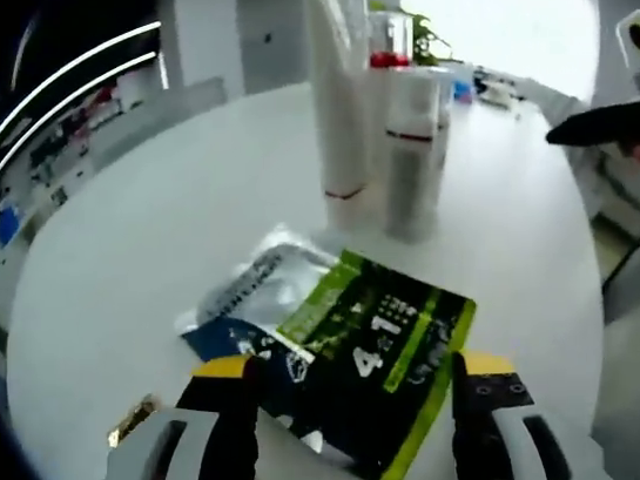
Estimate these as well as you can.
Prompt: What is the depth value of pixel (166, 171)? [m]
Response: about 0.379 m

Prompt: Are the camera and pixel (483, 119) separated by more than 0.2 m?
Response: yes

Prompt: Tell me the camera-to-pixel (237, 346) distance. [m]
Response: about 0.130 m

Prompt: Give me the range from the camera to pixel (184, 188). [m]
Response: about 0.306 m

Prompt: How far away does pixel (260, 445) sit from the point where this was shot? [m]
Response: about 0.088 m

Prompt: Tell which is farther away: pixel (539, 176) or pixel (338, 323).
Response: pixel (539, 176)

